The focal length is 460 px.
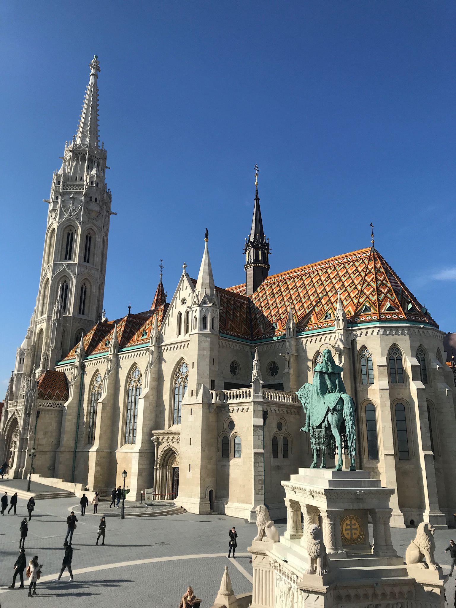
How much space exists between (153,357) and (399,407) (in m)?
19.8

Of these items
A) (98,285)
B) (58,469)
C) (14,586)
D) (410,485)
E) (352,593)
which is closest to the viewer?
(352,593)

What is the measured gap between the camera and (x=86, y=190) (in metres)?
62.6

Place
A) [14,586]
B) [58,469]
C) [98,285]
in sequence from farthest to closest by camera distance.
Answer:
1. [98,285]
2. [58,469]
3. [14,586]

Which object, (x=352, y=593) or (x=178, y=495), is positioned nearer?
(x=352, y=593)

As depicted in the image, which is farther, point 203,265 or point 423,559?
point 203,265

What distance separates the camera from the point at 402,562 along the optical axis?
10844 millimetres

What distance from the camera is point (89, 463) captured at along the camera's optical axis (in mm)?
42312

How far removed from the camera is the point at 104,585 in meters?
15.6

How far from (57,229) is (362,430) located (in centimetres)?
4683

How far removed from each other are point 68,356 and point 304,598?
4934cm

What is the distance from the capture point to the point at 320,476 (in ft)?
39.0

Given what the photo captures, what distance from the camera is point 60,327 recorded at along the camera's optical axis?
186 ft

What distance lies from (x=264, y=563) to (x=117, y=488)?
77.3 ft

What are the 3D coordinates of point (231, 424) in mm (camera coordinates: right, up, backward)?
(246, -8314, -32000)

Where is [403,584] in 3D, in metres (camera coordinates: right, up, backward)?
(3.93, -6.26, -10.32)

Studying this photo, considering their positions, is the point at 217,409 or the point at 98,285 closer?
the point at 217,409

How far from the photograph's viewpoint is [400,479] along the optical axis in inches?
1155

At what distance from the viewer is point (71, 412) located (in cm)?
4806

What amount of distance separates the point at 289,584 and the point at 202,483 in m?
21.3

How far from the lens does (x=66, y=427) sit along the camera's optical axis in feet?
155

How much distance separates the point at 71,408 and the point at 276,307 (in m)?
24.1

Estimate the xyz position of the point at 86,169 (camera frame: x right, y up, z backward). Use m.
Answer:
(-19.78, 18.82, -64.62)
